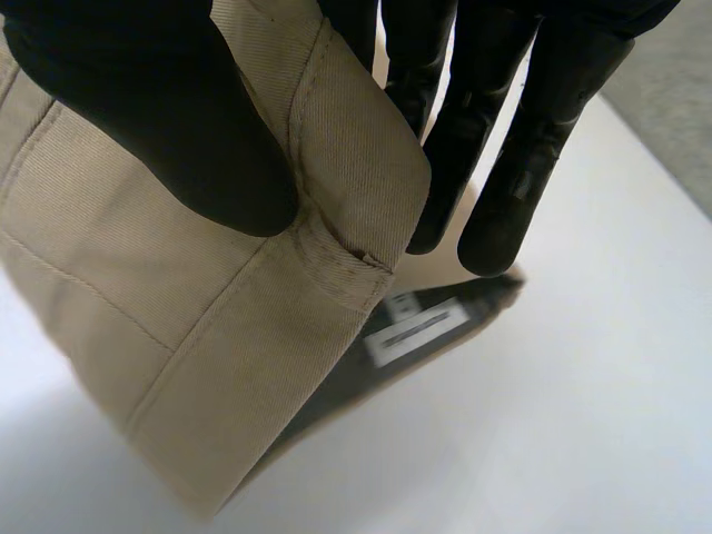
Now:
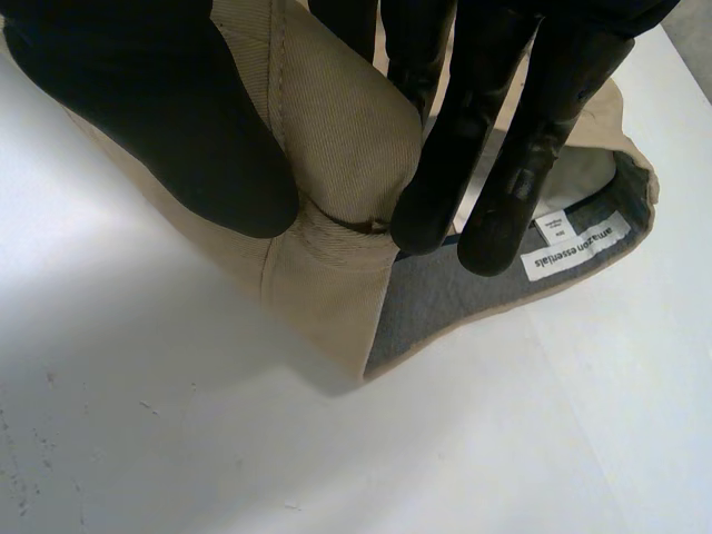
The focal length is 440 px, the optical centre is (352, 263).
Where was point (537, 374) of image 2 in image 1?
[456, 495]
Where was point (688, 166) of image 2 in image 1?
[617, 204]
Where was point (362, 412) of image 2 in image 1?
out of view
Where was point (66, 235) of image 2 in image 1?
out of view
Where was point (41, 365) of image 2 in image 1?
out of view
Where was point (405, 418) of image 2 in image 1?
out of view
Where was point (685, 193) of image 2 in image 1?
[618, 234]
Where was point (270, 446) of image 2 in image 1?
out of view
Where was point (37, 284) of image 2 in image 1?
out of view
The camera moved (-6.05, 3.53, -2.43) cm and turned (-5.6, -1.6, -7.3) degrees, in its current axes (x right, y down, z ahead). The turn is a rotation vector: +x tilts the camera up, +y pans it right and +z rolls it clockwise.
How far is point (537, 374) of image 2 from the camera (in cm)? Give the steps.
In image 1: (456, 495)
Lens distortion: small
Corrected for the turn = (456, 495) rotated by (5.6, 1.6, 7.3) degrees = (437, 455)
Shift in x = 437 - 537 = -100 px
Pixels from centre = 437 - 352 = 85 px
Depth = (focal length · move right - pixels from centre · move ahead) / shift = (440 · (-6.05) - 85 · (-2.43)) / (-100) = (-2662 - (-206.55)) / (-100) = -2455.45 / (-100) = 24.6 cm
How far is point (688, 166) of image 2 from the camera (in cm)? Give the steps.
In image 1: (617, 204)
Lens distortion: small
Corrected for the turn = (617, 204) rotated by (5.6, 1.6, 7.3) degrees = (646, 195)
Shift in x = 646 - 688 = -42 px
Pixels from centre = 646 - 352 = 294 px
Depth = (focal length · move right - pixels from centre · move ahead) / shift = (440 · (-6.05) - 294 · (-2.43)) / (-42) = (-2662 - (-714.42)) / (-42) = -1947.58 / (-42) = 46.4 cm
